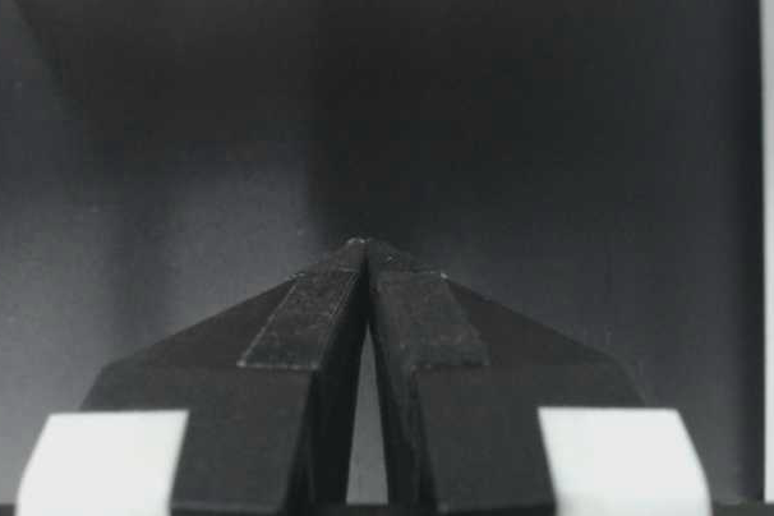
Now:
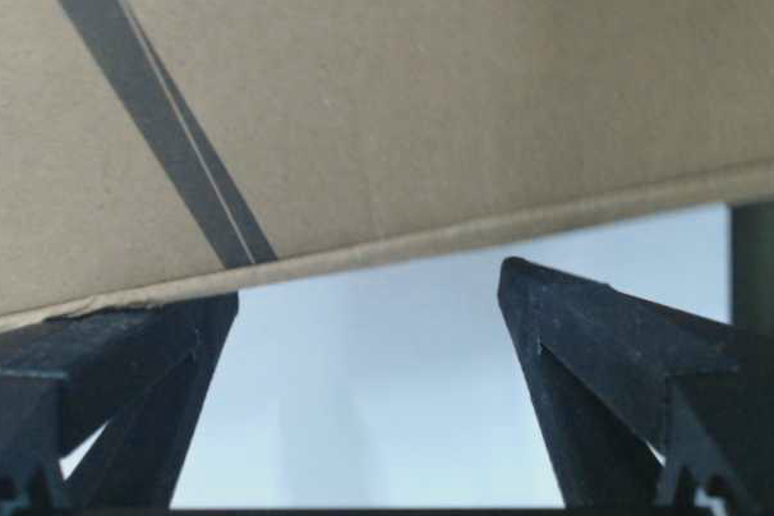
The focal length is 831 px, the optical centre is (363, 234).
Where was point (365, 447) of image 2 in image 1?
out of view
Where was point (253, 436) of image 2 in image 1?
out of view
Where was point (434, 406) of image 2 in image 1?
out of view
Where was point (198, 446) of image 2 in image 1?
out of view
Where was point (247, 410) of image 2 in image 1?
out of view
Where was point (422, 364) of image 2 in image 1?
out of view
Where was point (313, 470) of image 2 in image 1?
out of view
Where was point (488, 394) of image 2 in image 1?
out of view
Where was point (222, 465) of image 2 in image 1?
out of view
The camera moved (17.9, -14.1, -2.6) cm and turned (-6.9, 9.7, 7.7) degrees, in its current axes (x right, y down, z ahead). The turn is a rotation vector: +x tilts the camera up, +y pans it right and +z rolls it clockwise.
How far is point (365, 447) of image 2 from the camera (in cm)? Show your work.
Same point in image 1: out of view, so can't triangulate
Depth by eye ≈ 29.8 cm
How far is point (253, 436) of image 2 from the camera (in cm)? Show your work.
Same point in image 1: out of view, so can't triangulate
Depth by eye ≈ 29.1 cm
